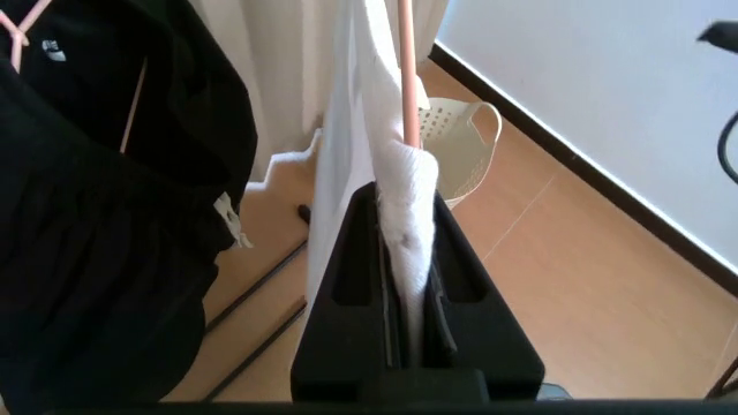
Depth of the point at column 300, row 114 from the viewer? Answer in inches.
Approx. 51 in
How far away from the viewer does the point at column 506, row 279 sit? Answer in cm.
Approx. 136 cm
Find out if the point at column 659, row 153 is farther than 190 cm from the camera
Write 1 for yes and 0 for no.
0
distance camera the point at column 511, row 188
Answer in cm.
Approx. 153 cm
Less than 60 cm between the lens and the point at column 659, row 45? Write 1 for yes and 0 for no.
0
